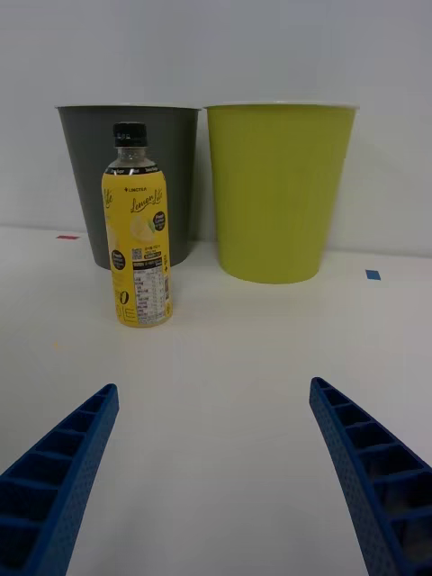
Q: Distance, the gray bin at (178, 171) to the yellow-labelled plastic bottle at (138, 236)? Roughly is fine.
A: 19 centimeters
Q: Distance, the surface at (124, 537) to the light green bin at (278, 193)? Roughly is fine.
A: 38 centimeters
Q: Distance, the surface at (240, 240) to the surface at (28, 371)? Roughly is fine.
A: 30 centimeters
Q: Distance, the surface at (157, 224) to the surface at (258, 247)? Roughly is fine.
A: 18 centimeters
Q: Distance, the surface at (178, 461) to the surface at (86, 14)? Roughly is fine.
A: 65 centimeters
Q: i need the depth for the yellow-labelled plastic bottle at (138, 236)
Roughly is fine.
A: 34 centimeters
